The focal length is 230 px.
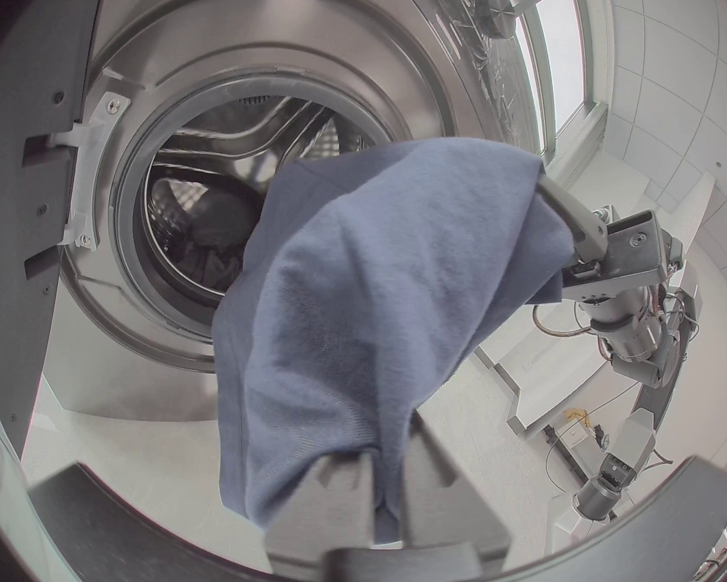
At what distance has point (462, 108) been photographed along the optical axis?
18.2cm

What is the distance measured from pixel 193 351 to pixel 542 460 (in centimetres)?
232.3

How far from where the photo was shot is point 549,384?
1461 mm

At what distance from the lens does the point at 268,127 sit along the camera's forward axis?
0.341m

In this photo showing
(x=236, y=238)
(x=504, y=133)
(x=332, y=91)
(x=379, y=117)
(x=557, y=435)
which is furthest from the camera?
(x=557, y=435)

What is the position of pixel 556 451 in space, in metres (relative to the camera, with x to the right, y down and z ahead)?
(1.924, 1.676, 1.487)

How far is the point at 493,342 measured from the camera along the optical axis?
2144mm

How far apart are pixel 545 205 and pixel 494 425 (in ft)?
5.542

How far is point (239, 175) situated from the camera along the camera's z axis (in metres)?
0.378

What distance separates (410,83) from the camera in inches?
6.11

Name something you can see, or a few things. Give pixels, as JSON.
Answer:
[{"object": "cloth", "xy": [374, 298]}]

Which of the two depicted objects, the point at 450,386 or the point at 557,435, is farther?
the point at 557,435

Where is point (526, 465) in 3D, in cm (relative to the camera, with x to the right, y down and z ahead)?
(106.3, 119.3, 103.8)

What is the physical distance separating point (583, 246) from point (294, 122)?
0.476 metres

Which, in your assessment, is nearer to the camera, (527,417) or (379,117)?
(379,117)

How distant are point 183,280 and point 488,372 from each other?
95.79 inches

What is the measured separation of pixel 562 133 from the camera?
53.05 inches

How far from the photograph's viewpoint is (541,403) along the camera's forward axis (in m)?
1.289
